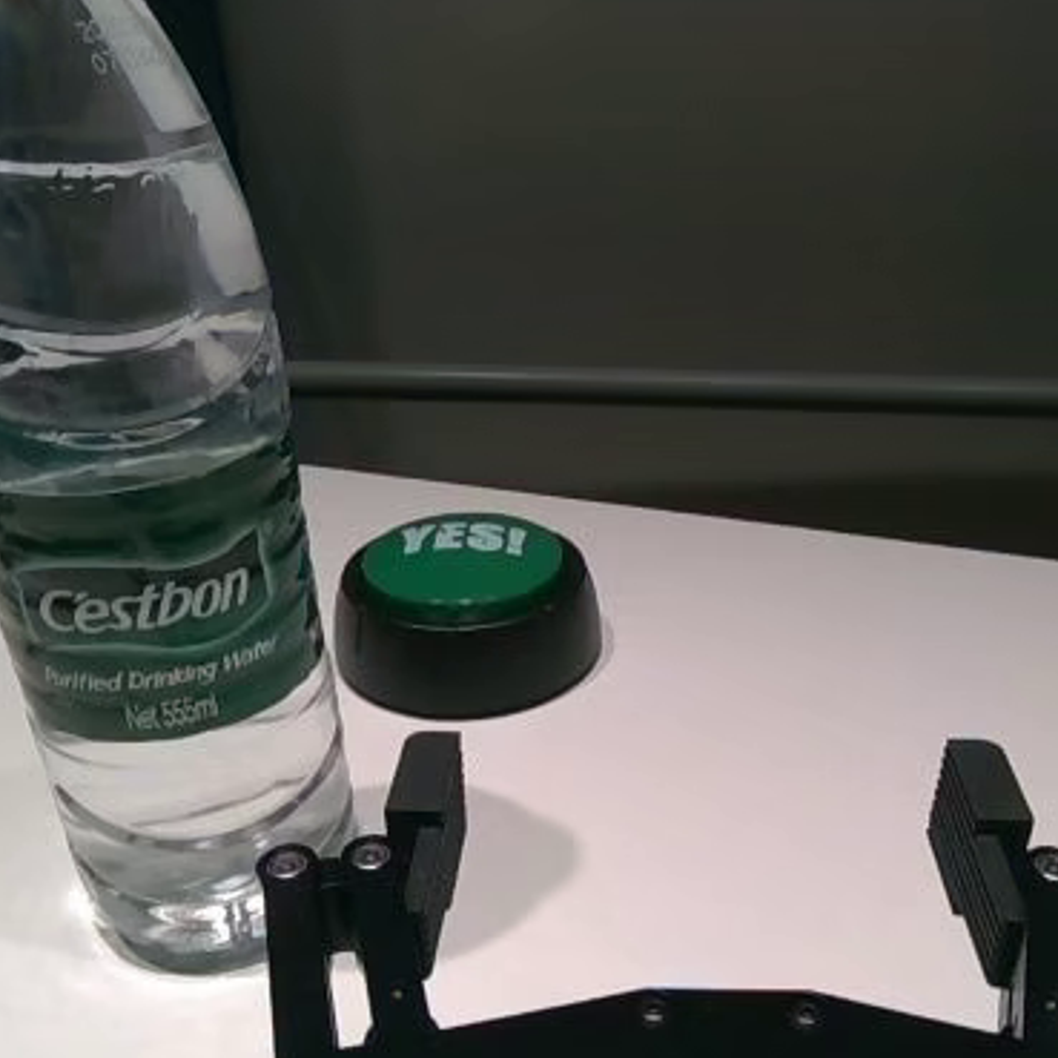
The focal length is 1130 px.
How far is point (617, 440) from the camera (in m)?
0.874
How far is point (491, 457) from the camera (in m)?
0.895
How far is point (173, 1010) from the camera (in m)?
0.260
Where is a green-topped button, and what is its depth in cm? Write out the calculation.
Position in the image: (468, 615)
Opposite edges: (336, 616), (597, 616)
Size in the image = 597 − 336 = 261 px
True size ≈ 8.3 cm
Distance = focal length × true size ÷ size in the image = 1130 × 8.3 ÷ 261 = 35.9 cm
